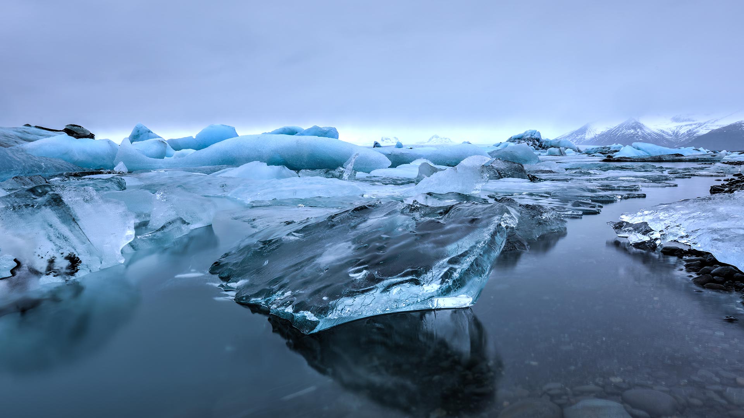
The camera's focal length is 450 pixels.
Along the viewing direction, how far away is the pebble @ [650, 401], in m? 1.0 m from the camera.
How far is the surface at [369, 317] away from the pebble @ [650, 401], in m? My estimate is 0.8 m.
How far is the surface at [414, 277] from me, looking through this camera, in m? Estimated at 1.5 m.
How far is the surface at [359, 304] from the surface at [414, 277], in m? Close to 0.2 m.
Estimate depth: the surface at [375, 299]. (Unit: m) That's 1.4 m.
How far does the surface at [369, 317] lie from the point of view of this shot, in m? Depth: 1.5 m.
